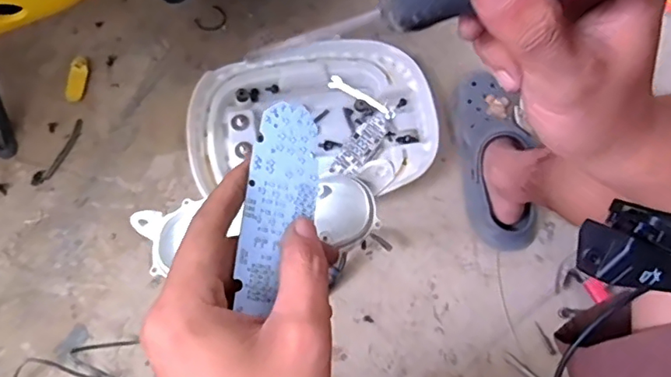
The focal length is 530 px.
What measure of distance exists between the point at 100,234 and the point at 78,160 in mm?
124

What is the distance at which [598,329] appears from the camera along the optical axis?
416mm

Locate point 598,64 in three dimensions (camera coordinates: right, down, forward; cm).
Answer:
(9.9, -4.7, 19.9)

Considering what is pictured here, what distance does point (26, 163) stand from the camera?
0.788 metres

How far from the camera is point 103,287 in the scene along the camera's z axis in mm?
726

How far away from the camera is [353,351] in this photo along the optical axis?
703 mm

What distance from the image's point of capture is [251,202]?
0.789 feet

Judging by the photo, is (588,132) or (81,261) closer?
(588,132)

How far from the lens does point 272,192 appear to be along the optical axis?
9.73 inches

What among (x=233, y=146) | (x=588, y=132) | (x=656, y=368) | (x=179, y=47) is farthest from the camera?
(x=179, y=47)

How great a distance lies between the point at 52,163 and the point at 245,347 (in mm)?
714

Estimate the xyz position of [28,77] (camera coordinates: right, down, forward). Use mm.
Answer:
(-484, -175, 834)

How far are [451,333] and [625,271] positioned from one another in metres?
0.456

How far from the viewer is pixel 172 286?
0.202 m

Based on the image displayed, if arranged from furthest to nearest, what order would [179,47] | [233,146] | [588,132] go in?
[179,47]
[233,146]
[588,132]

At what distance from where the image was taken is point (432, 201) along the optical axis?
2.514 feet

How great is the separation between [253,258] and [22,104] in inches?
29.54

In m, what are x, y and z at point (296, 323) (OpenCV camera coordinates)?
(-0.015, 0.052, 0.204)

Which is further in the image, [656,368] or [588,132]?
[656,368]

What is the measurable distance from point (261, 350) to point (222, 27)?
2.508 ft

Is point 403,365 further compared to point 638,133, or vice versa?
point 403,365

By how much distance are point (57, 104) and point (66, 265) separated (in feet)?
0.861

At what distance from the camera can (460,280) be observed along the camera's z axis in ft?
2.421
